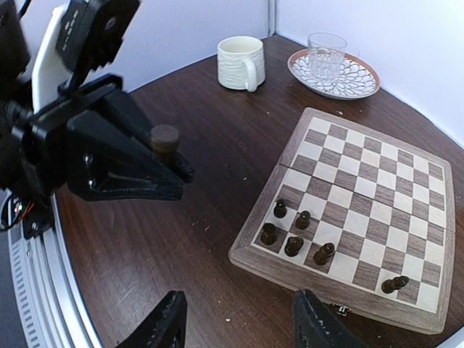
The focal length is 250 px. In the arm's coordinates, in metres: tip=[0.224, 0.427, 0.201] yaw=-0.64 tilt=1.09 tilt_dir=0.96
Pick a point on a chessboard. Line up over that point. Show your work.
Chessboard: at (375, 195)
Where the gripper would land: (250, 326)
Error right in the image ≈ 0.176 m
Error up in the image ≈ 0.144 m
Image right, in the arm's axes = (cos(yaw), sin(yaw)) = (cos(-0.64), sin(-0.64)) = (0.802, -0.597)
Image up, in the arm's axes = (-sin(yaw), cos(yaw)) = (0.597, 0.802)
Move = error right × image right + error up × image up = 0.176 × (0.802, -0.597) + 0.144 × (0.597, 0.802) = (0.227, 0.010) m
New position = tip + move = (0.224, 0.427) + (0.227, 0.010) = (0.451, 0.437) m
Length of the move = √(0.227² + 0.010²) = 0.227 m
Lined up already (within 0.02 m)? 0.227 ≥ 0.02, so no
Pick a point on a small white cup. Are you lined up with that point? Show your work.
Small white cup: at (234, 79)
Where the gripper would land: (250, 326)
Error right in the image ≈ -0.013 m
Error up in the image ≈ 0.421 m
Image right, in the arm's axes = (cos(yaw), sin(yaw)) = (cos(-0.64), sin(-0.64)) = (0.802, -0.597)
Image up, in the arm's axes = (-sin(yaw), cos(yaw)) = (0.597, 0.802)
Move = error right × image right + error up × image up = -0.013 × (0.802, -0.597) + 0.421 × (0.597, 0.802) = (0.241, 0.345) m
New position = tip + move = (0.224, 0.427) + (0.241, 0.345) = (0.465, 0.772) m
Length of the move = √(0.241² + 0.345²) = 0.421 m
Lined up (within 0.02 m)? 0.421 ≥ 0.02, so no
